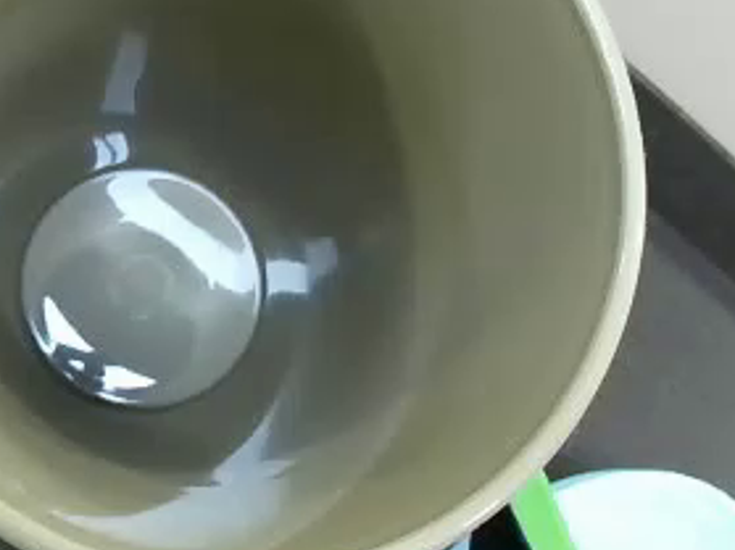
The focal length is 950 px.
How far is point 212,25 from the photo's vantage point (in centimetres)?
14.5

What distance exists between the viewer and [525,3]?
0.109 metres

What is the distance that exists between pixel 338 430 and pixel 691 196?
0.180 meters

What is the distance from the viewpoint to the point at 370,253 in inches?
6.28

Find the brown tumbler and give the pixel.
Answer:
[217,172]

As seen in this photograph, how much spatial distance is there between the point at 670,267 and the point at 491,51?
0.640 ft

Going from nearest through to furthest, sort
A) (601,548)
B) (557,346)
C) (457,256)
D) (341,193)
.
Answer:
(557,346) → (457,256) → (341,193) → (601,548)

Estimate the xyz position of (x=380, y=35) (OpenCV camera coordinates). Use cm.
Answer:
(0.2, -3.4, 13.4)

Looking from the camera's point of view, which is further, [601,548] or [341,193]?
[601,548]

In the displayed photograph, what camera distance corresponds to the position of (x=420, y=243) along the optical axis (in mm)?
146

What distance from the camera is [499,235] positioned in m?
0.126

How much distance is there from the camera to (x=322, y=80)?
0.149m

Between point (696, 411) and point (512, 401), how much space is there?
0.207m

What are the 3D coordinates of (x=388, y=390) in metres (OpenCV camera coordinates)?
(0.003, 0.017, 0.142)

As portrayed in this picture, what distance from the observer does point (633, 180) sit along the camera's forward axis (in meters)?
0.102

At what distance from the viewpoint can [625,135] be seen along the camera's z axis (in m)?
0.102

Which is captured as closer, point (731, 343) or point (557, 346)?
point (557, 346)
